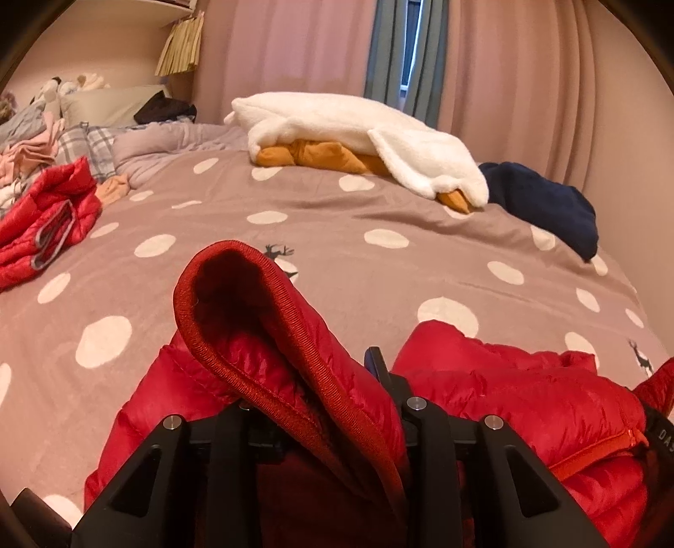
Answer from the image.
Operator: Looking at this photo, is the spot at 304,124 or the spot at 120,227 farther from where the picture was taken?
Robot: the spot at 304,124
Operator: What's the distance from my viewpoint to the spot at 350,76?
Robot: roughly 0.909 metres
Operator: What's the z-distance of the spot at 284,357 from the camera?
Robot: roughly 0.078 metres
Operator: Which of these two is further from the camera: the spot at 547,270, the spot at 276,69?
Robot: the spot at 276,69
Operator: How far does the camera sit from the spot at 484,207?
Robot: roughly 0.420 metres
